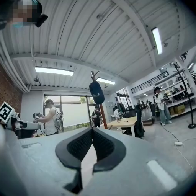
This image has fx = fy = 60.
1. What's nearer the camera in this picture, point [73, 82] or point [135, 124]? Answer in JSON.
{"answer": "point [135, 124]"}
2. Roughly how far is the cap at [96, 92] from point [135, 124] in the actual scene? Measure in feet. Answer in JSON.
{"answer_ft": 4.3}
3. I'd like the distance from the camera to the cap at [96, 92]. Measure in feet. Answer in JSON.
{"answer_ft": 1.9}
4. I'd like the distance from the camera to point [70, 64]. Measure in feet. Answer in JSON.
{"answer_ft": 5.0}
